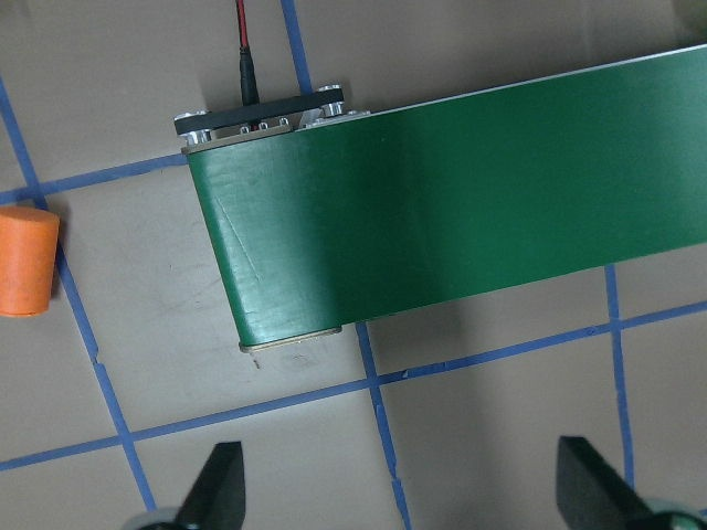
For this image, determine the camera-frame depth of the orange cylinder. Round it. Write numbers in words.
thirty-nine centimetres
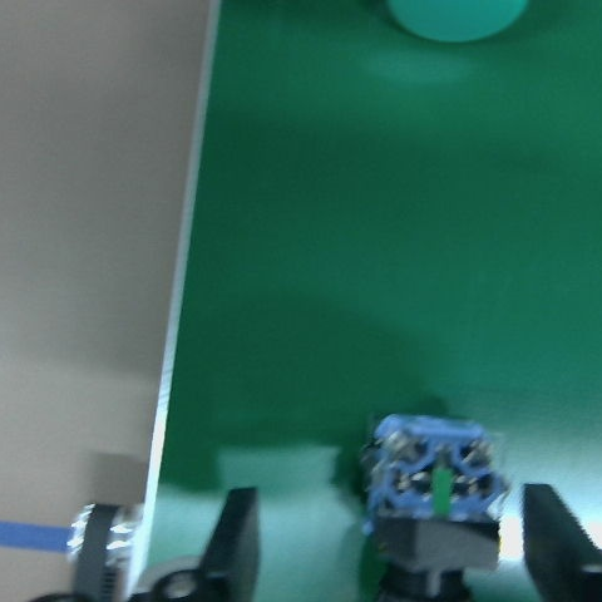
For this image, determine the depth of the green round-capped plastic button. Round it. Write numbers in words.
seventeen centimetres
